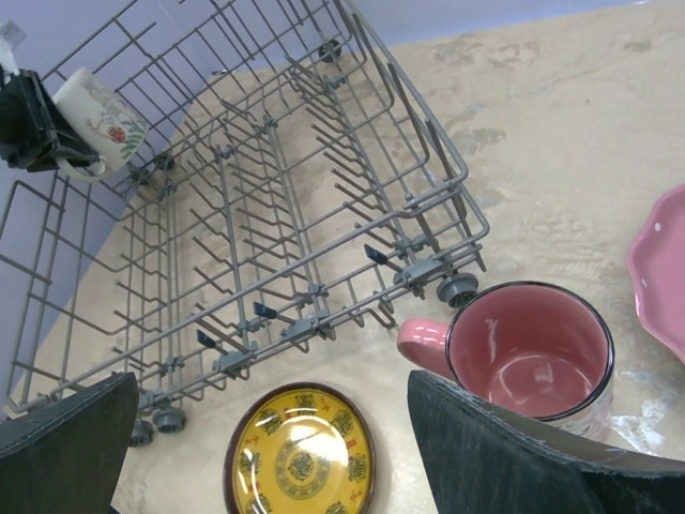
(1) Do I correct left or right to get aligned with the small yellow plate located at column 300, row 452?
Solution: right
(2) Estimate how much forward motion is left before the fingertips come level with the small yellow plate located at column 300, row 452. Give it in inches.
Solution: 4.6 inches
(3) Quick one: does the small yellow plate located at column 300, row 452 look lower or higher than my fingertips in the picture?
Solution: lower
